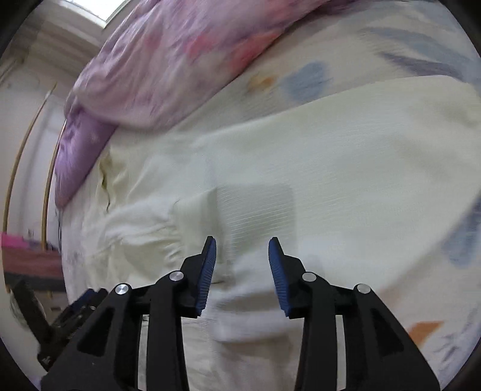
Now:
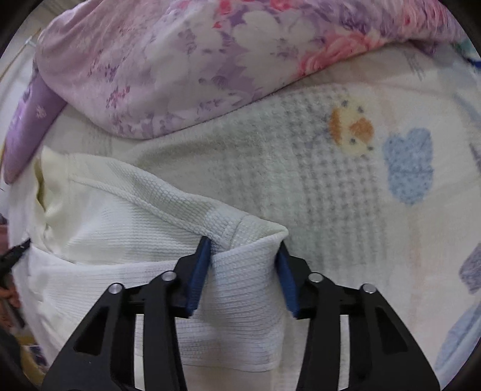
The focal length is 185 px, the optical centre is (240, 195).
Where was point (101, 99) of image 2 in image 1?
[145, 113]
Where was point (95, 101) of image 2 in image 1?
[141, 113]
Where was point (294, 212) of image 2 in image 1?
[228, 117]
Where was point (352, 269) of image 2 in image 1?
[260, 129]
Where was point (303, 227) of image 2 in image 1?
[233, 121]
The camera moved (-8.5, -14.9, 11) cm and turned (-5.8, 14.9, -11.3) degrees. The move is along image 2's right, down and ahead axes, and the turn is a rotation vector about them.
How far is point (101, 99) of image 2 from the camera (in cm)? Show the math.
Same point in image 1: (145, 113)
Lens distortion: too large to triangulate
Depth by eye ≈ 13.5 cm
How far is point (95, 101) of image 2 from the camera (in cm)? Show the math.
Same point in image 1: (141, 113)
Lens distortion: too large to triangulate
Depth by eye ≈ 13.8 cm
